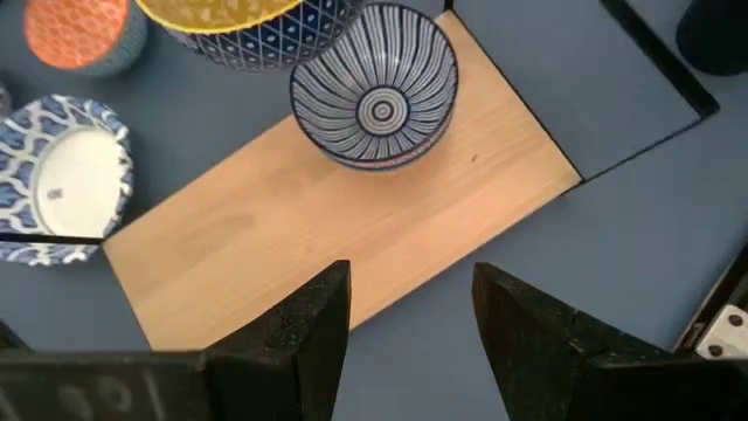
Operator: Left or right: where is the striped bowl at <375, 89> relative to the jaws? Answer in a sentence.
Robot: Horizontally, the striped bowl at <375, 89> is offset from the gripper to the left.
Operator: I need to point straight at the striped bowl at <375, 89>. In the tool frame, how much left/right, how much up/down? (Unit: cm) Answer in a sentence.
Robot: To line the gripper up with the striped bowl at <375, 89> in its own frame, it should move 1.4 cm to the left and 4.0 cm up.
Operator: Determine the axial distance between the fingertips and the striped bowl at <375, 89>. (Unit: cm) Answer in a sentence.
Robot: Ignoring sideways offset, the striped bowl at <375, 89> is ahead of the fingertips along the gripper's pointing direction by 23.5 cm.
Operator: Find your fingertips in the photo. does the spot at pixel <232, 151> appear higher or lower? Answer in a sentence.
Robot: In the photo, the spot at pixel <232, 151> appears higher than the fingertips.
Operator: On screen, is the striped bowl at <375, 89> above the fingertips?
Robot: Yes.
